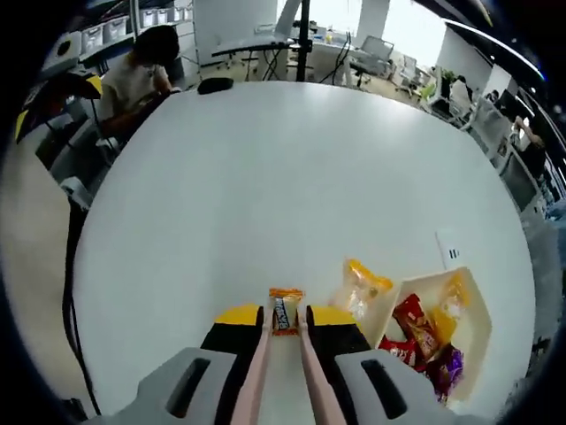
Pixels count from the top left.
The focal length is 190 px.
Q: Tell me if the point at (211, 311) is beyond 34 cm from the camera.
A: no
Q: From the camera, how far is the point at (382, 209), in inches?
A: 8.5 in
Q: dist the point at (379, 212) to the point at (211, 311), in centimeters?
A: 21.9 cm
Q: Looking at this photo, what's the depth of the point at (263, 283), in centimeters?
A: 16.8 cm
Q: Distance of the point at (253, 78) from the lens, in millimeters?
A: 2267 mm
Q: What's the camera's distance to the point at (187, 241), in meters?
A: 0.184 m
